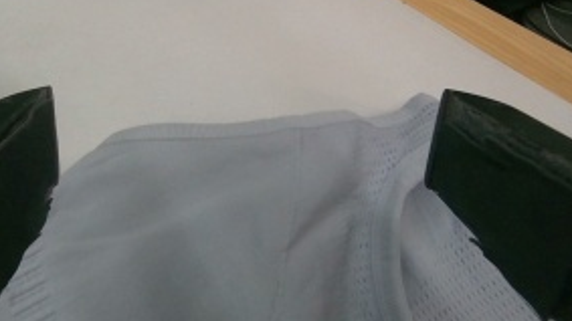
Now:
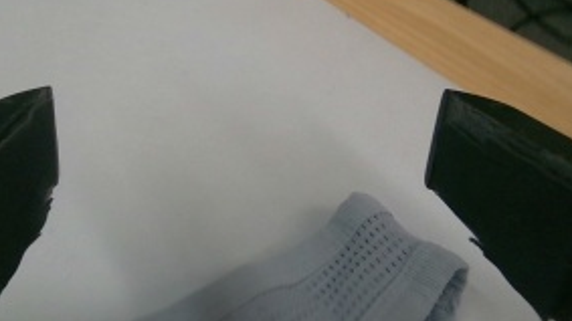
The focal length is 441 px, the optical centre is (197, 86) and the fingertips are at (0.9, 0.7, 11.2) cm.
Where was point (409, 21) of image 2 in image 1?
[452, 15]
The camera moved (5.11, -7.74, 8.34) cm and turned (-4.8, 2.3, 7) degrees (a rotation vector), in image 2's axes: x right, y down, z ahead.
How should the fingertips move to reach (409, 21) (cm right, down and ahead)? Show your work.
Match in image 1: (452, 15)
Lens distortion: small
With the camera's turn undone = (452, 15) rotated by (4.8, -2.3, -7) degrees = (421, -51)
Disparity in y = -51 - 21 = -72 px
Pixels from centre = -51 - 86 = -137 px
Depth = (focal length × move down - pixels from centre × move ahead) / disparity = (441 × (-7.74) - (-137) × 8.34) / (-72) = (-3413.34 - (-1142.58)) / (-72) = -2270.76 / (-72) = 31.5 cm
Right of the camera = (x - centre x) × depth / focal length = (409 - 197) × 31.5 / 441 = 15.1 cm
Down from the camera = (y - centre y) × depth / focal length = (21 - 86) × 31.5 / 441 = -4.6 cm
Offset = (right, down, depth) - fingertips = (15.1, -4.6, 31.5) - (0.9, 0.7, 11.2) = (14.2, -5.3, 20.3) cm
Would closing now pinch that exact spot? no
